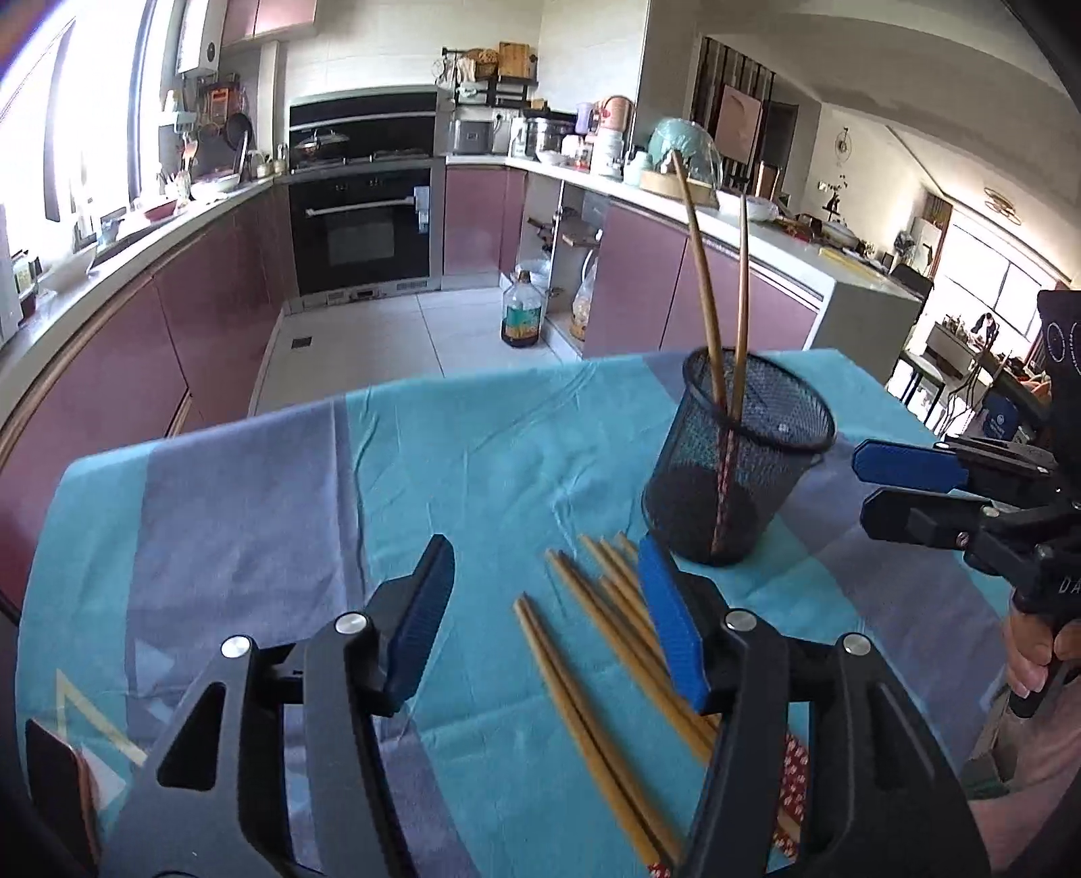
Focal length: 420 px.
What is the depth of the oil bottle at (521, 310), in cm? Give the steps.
Actual size ≈ 34.1 cm
Endpoints: (518, 347), (526, 271)
Apparent size = √((526 − 518)² + (347 − 271)²) = 76 px
Distance = focal length × actual size / apparent size = 420 × 34.1 / 76 = 188.4 cm
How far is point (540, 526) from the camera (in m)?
0.241
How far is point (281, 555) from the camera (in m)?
0.194
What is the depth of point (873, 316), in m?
0.680
